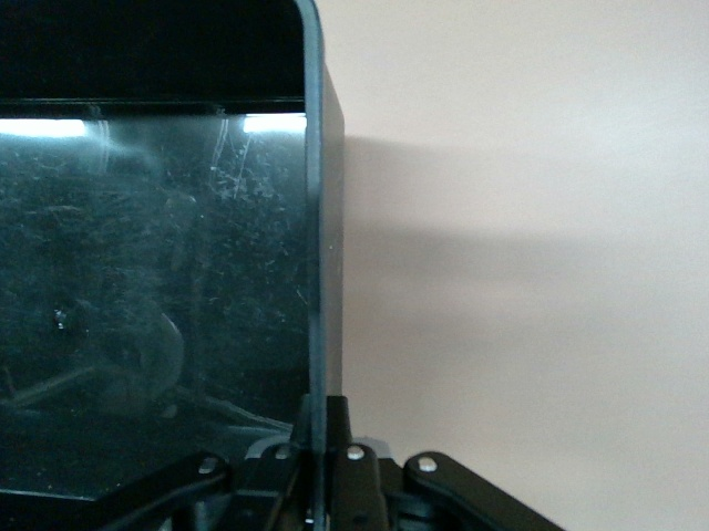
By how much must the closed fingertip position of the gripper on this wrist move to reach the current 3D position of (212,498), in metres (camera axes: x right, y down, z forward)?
(-0.025, -0.003, -0.059)

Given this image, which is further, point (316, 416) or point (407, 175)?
point (407, 175)

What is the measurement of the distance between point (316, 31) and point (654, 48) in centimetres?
27.2

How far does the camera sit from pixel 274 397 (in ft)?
0.781

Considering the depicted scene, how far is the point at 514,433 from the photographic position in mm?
320

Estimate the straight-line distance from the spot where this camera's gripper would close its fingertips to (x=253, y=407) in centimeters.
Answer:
9.2

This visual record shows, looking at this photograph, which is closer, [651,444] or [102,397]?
[102,397]

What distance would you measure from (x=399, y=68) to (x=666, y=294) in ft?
0.808

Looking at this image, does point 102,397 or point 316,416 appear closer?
point 316,416

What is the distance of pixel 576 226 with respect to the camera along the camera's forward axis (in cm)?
28.9

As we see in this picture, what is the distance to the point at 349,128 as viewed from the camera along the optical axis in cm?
26.3

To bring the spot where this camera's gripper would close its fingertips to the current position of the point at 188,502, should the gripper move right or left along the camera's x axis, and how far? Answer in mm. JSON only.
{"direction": "left", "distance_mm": 29}

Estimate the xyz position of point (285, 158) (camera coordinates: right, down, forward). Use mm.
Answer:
(-36, -55, 216)

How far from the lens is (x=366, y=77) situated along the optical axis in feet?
0.848

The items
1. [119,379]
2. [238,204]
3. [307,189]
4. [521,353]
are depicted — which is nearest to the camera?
[307,189]

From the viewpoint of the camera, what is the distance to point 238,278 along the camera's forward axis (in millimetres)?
232

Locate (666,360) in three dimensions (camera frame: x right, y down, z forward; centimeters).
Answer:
(23.1, 6.9, 31.7)

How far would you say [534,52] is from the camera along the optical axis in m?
0.263

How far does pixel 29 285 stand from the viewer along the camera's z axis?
241mm

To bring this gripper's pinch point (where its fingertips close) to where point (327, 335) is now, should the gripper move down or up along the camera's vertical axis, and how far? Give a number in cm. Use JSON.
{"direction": "up", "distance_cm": 4.0}

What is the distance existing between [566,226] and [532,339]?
82mm

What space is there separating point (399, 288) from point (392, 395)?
79 millimetres

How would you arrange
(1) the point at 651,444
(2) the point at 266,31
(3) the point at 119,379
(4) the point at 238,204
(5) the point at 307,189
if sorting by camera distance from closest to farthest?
(5) the point at 307,189
(2) the point at 266,31
(4) the point at 238,204
(3) the point at 119,379
(1) the point at 651,444

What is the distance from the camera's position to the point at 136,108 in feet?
0.707

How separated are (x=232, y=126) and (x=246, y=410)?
0.154 m

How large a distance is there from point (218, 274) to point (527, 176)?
7.98 inches

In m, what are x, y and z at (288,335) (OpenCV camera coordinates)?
(-0.037, 0.037, 0.234)
